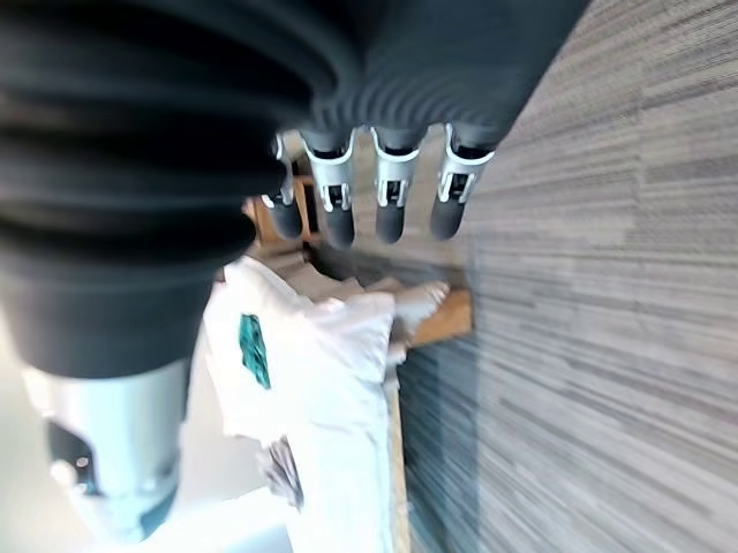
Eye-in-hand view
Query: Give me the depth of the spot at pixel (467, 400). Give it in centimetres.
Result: ~114.7 centimetres
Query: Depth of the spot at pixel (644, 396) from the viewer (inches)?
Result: ~26.5 inches
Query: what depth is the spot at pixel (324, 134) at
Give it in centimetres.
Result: ~9.1 centimetres
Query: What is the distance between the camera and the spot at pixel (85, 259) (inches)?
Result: ~2.4 inches
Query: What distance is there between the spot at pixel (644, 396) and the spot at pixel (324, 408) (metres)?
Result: ~0.654 metres
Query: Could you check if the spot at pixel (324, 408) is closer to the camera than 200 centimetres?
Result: yep
